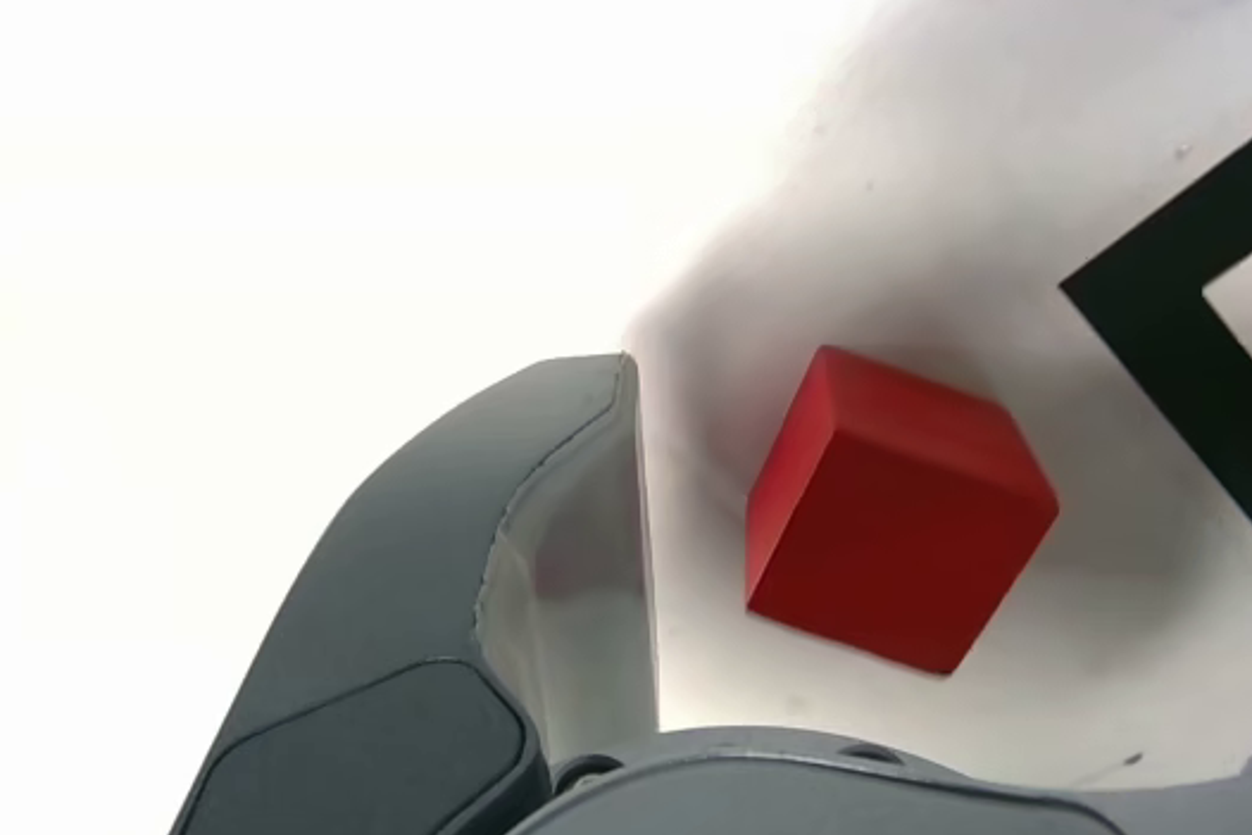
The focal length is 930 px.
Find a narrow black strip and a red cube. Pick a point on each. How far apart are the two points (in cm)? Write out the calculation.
Narrow black strip: pixel (1136, 293), depth ≈ 17.1 cm
Red cube: pixel (903, 503), depth ≈ 15.2 cm
Offset in the image plane ≈ 6.2 cm
Depth offset = 17.1 − 15.2 = 1.9 cm
Straight-line distance = √(offset in the image plane² + depth offset²) = √(6.2² + 1.9²) = 6.5 cm
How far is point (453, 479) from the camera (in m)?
0.10
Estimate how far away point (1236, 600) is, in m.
0.20
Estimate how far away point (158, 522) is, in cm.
22.3
